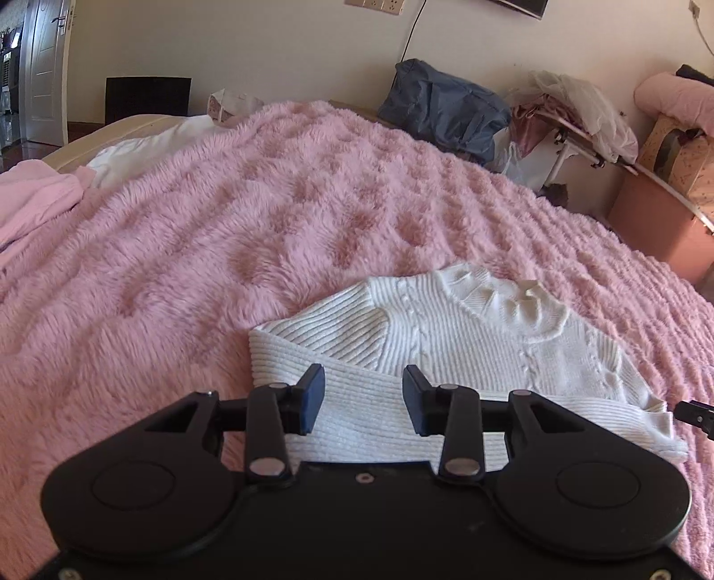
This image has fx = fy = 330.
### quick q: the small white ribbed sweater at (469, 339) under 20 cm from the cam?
No.

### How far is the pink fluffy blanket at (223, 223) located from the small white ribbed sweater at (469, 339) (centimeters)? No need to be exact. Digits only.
24

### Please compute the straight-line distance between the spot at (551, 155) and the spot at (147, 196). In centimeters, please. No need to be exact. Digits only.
156

